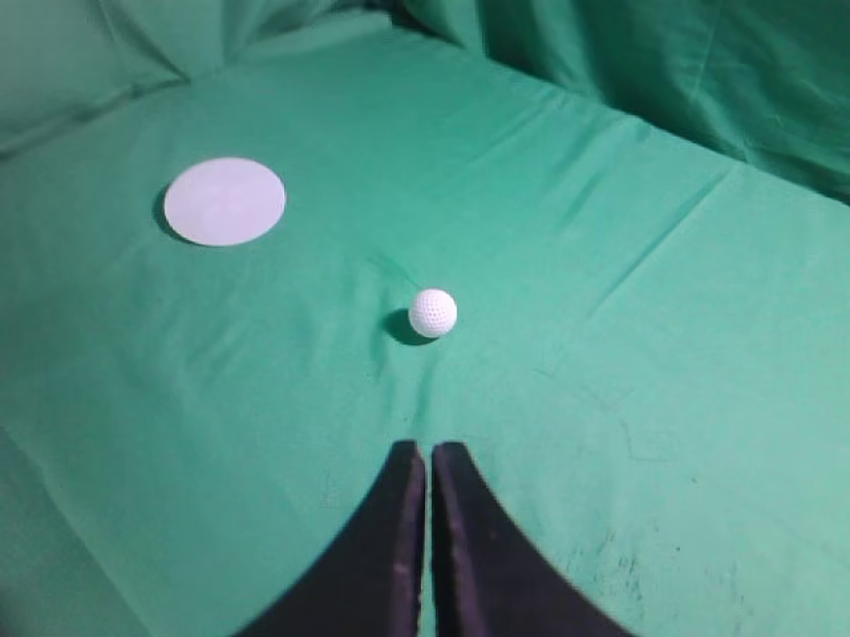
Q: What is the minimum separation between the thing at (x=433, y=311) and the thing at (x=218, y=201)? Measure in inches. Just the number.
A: 8
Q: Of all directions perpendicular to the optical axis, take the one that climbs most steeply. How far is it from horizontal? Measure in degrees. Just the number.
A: 41
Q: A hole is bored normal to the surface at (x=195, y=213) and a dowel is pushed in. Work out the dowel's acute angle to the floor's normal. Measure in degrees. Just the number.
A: 5
